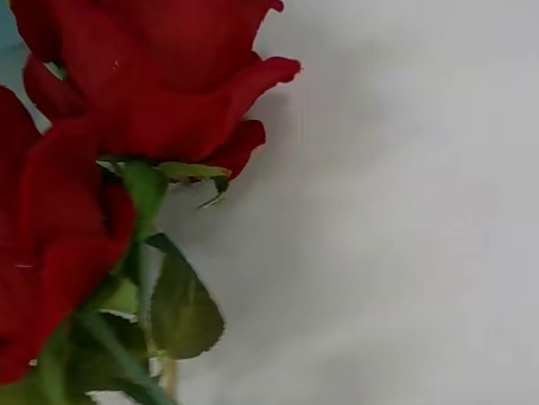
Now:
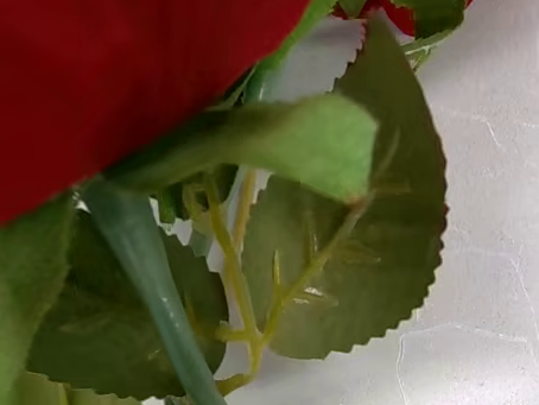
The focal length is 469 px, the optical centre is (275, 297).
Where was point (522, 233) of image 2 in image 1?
[307, 266]
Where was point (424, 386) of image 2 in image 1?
[284, 358]
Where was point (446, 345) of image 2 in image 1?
[288, 333]
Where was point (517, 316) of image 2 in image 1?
[317, 310]
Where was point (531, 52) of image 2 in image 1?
[282, 176]
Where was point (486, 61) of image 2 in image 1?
[262, 185]
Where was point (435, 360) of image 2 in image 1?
[285, 343]
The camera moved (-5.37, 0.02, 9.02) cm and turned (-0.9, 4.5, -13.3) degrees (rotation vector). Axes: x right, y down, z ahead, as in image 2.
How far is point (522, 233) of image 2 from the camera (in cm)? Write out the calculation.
Match in image 1: (307, 266)
Lens distortion: small
With the camera's turn undone = (307, 266) rotated by (0.9, -4.5, 13.3) degrees = (278, 263)
Disparity in x = 278 - 522 = -244 px
Pixels from centre = 278 - 275 = 3 px
Depth = (focal length * move right - pixels from centre * move ahead) / disparity = (469 * (-5.37) - 3 * 9.02) / (-244) = (-2518.53 - 27.06) / (-244) = -2545.59 / (-244) = 10.4 cm
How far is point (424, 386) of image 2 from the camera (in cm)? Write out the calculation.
Match in image 1: (284, 358)
Lens distortion: small
With the camera's turn undone = (284, 358) rotated by (0.9, -4.5, 13.3) degrees = (234, 347)
Disparity in x = 234 - 424 = -190 px
Pixels from centre = 234 - 275 = -41 px
Depth = (focal length * move right - pixels from centre * move ahead) / disparity = (469 * (-5.37) - (-41) * 9.02) / (-190) = (-2518.53 - (-369.82)) / (-190) = -2148.71 / (-190) = 11.3 cm
